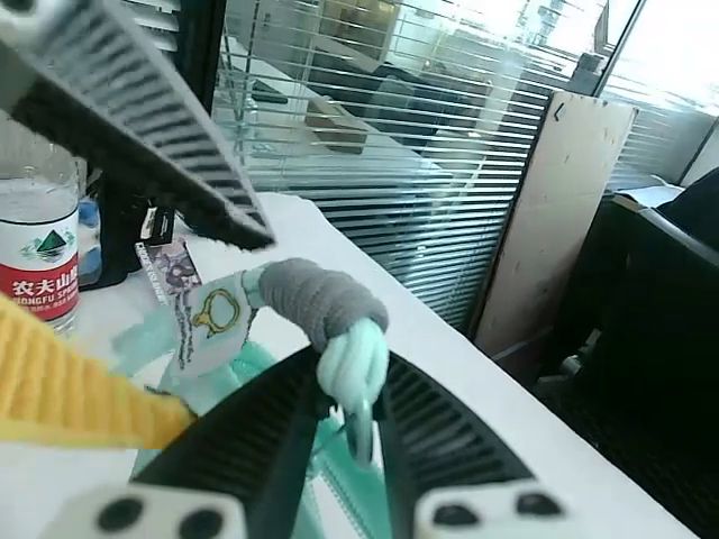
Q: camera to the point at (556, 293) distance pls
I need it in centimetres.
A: Around 132.6 cm.
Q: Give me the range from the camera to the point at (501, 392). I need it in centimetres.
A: Around 51.9 cm.
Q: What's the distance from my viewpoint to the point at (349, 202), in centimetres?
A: Around 92.4 cm.
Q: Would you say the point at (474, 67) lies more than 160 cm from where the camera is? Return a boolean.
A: False
